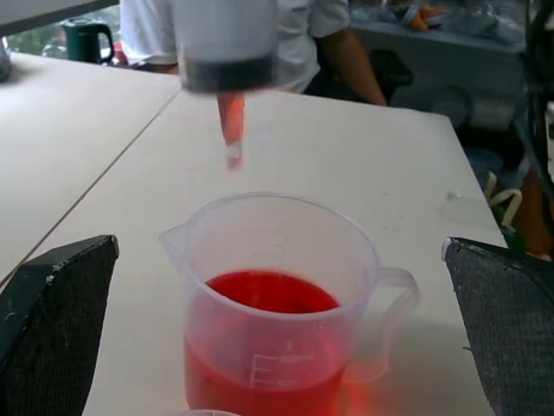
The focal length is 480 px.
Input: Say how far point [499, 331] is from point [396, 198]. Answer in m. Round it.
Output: Approximately 0.41 meters.
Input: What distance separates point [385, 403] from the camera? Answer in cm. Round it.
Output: Approximately 27 centimeters.
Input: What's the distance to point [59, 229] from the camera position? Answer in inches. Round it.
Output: Approximately 14 inches.
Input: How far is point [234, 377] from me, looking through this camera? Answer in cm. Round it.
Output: Approximately 21 centimeters.
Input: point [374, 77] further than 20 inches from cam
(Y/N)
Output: Y.
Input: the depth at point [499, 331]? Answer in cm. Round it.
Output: Approximately 8 centimeters.
